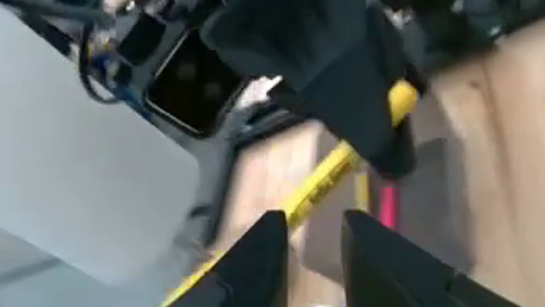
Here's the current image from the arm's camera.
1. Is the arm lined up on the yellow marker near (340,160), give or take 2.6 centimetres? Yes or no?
yes
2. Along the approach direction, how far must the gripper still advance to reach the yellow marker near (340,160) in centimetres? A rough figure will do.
around 7 centimetres
